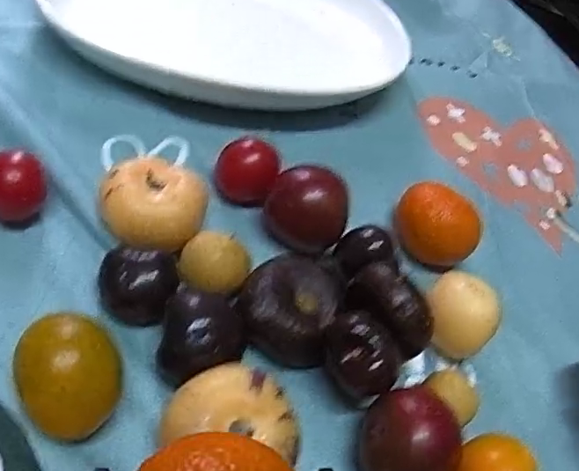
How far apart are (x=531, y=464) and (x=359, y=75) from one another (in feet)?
0.870

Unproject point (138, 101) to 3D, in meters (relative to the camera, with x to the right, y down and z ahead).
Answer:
(-0.080, -0.076, 0.286)

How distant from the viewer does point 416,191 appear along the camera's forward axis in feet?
0.870

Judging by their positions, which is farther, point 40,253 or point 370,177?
point 370,177

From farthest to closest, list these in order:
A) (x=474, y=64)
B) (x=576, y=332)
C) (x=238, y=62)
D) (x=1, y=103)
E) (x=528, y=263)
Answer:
(x=474, y=64) → (x=238, y=62) → (x=528, y=263) → (x=576, y=332) → (x=1, y=103)

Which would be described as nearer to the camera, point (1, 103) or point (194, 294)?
point (194, 294)

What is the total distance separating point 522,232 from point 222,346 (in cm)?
22.2

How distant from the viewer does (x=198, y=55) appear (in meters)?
0.327

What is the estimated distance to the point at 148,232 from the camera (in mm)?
211

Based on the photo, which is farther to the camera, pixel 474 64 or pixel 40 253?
pixel 474 64

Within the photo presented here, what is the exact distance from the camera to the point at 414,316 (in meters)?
0.205

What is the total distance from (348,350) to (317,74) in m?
0.214

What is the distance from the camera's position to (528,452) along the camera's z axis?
18.3cm

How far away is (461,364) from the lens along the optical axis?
0.788ft

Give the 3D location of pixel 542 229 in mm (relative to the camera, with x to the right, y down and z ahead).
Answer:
(167, -10, 330)

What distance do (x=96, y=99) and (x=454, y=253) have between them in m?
0.204

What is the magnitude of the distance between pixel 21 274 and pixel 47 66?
0.499 feet

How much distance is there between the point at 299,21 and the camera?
399mm

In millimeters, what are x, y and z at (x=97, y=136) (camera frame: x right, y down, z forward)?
(-95, -53, 261)

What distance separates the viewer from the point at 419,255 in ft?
0.876

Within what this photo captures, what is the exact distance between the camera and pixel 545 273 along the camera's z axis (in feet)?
0.997

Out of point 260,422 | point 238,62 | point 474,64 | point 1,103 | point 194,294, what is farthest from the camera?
point 474,64

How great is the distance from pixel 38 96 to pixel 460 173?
253 millimetres
